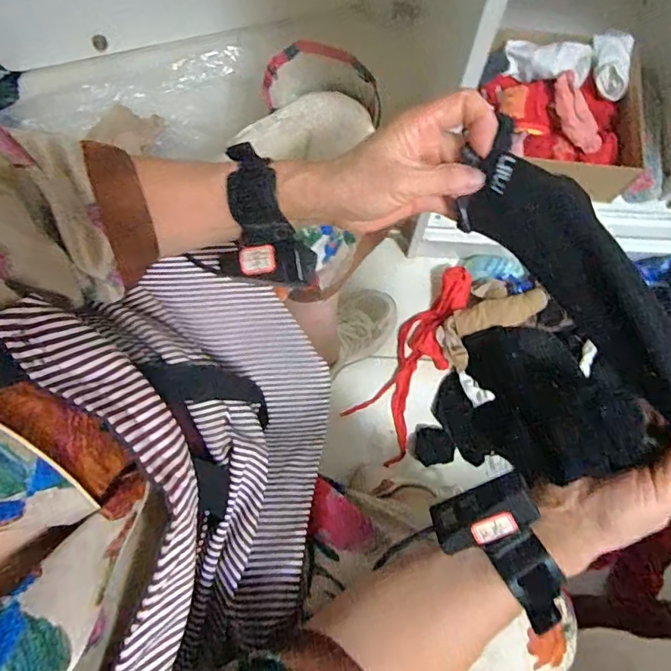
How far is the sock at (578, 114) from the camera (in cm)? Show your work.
Opposite edges: (557, 77), (594, 154)
Real span ≈ 14.7 cm
Span in pixels = √((594 - 557)² + (154 - 77)²) = 85 px
Focal length ≈ 500 px
Distance = focal length × real span / span in pixels = 500 × 14.7 / 85 = 86.5 cm
